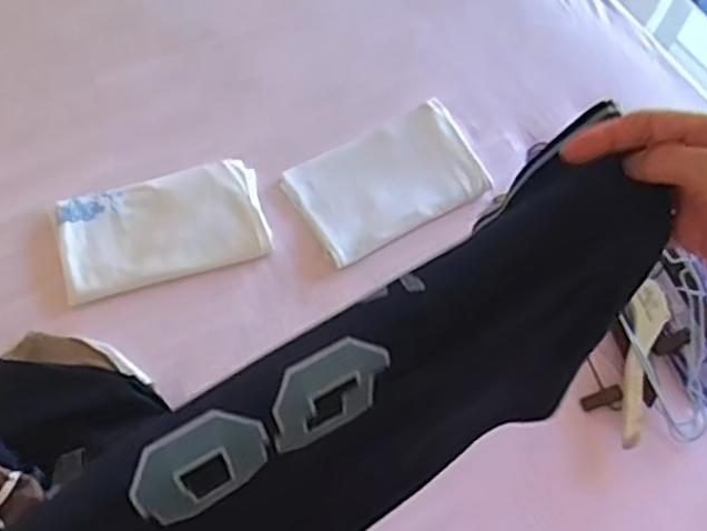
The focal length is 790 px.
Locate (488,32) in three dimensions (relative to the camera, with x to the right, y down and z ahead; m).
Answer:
(0.194, -0.333, 1.128)

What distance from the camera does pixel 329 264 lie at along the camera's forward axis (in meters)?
0.976

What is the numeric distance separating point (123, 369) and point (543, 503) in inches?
19.35

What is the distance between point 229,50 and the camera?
114.6 centimetres

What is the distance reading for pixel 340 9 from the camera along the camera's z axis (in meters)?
1.155

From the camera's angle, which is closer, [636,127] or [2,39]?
[636,127]

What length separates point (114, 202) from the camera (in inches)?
39.18

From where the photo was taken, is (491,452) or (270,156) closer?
(491,452)

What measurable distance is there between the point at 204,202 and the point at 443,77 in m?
0.375

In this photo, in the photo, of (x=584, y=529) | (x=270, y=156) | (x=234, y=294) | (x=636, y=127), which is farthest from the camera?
(x=270, y=156)

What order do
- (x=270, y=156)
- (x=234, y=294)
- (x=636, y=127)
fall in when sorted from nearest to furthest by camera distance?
1. (x=636, y=127)
2. (x=234, y=294)
3. (x=270, y=156)

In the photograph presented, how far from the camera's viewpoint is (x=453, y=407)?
588mm

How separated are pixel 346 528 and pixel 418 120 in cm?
59.4

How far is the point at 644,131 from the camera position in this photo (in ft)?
1.324

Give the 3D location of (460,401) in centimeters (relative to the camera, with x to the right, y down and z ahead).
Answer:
(7.9, 10.1, 58.7)

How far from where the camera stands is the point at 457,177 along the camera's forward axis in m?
1.016

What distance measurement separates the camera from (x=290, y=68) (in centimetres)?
112.0

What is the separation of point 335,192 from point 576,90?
0.394 metres

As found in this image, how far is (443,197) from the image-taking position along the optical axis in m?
1.012

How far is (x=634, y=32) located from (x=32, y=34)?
900 millimetres

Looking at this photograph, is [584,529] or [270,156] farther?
[270,156]

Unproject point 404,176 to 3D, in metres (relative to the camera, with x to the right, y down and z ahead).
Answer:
(0.065, -0.113, 1.000)

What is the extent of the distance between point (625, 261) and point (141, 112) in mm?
828
